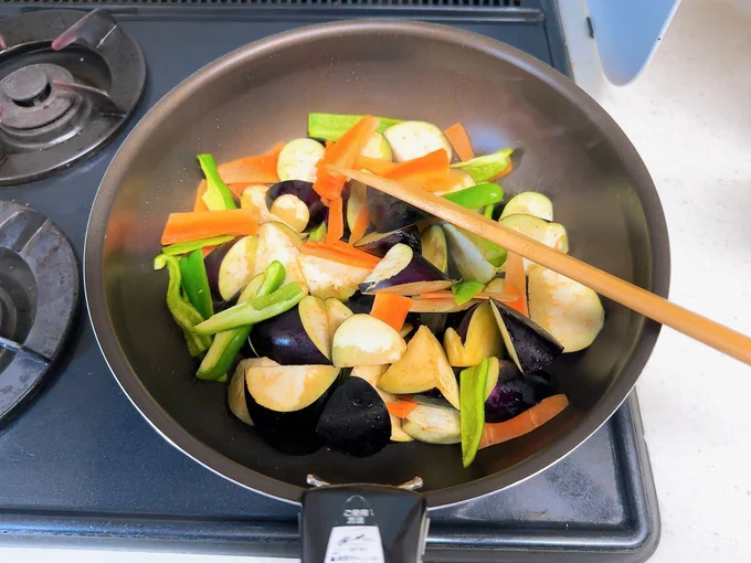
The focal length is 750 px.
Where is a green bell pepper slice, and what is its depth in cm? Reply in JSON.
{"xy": [473, 409], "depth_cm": 33.2}
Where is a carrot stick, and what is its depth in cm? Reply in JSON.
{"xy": [208, 225], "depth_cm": 38.7}
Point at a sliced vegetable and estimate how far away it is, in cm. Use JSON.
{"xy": [253, 310], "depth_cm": 35.1}
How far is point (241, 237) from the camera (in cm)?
39.4
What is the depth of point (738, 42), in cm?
47.3
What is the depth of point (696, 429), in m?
0.352
